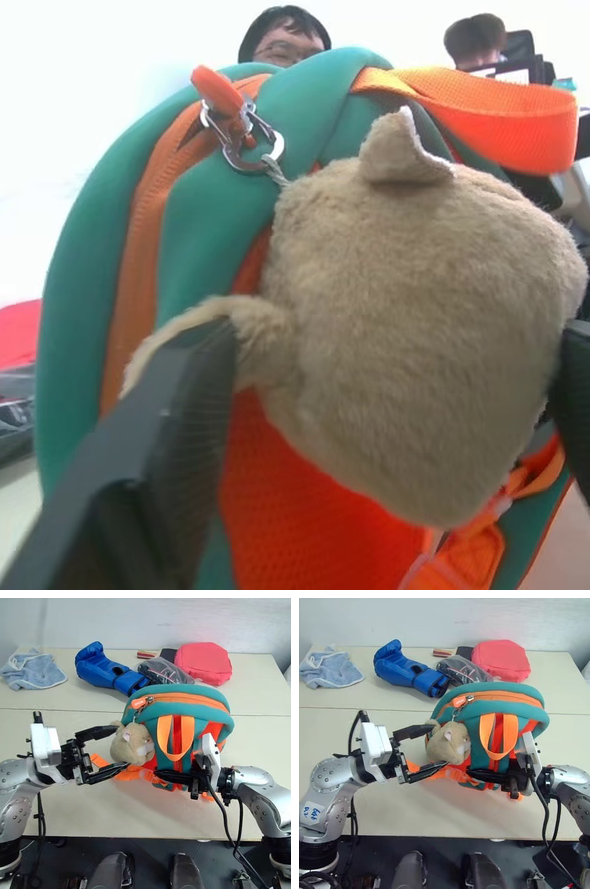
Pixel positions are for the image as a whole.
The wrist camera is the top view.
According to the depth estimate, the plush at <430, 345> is 83 millimetres from the camera.
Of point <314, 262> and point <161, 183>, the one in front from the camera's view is point <314, 262>.
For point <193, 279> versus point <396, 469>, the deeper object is point <193, 279>.
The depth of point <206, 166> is 116 millimetres.
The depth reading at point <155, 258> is 119 millimetres.
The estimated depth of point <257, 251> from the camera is 109 millimetres.
